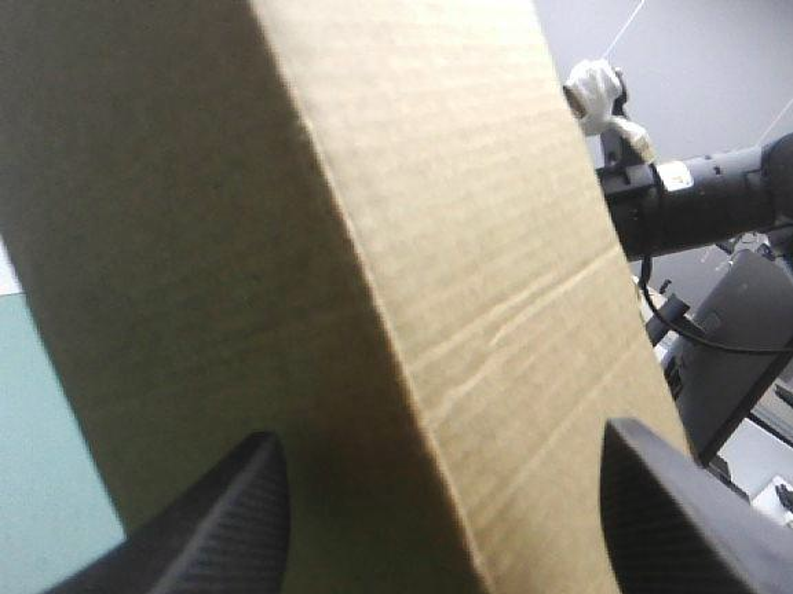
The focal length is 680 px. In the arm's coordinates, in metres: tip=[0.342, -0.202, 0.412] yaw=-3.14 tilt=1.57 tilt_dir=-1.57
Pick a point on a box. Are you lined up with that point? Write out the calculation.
Box: at (346, 275)
Going straight down, the gripper lands at: (406, 521)
Offset right in the image ~ -0.033 m
Offset up in the image ~ 0.004 m
Image right, in the arm's axes = (cos(yaw), sin(yaw)) = (cos(-3.14), sin(-3.14)) = (-1.000, -0.002)
Image up, in the arm's axes = (-sin(yaw), cos(yaw)) = (0.002, -1.000)
Move = offset right * image right + offset up * image up = -0.033 * (-1.000, -0.002) + 0.004 * (0.002, -1.000) = (0.033, -0.004) m
Target = tip + move = (0.342, -0.202) + (0.033, -0.004) = (0.375, -0.206) m
Distance to move = sqrt(0.033**2 + (-0.004)**2) = 0.033 m
Lined up (within 0.02 m)? 0.033 >= 0.02, so no
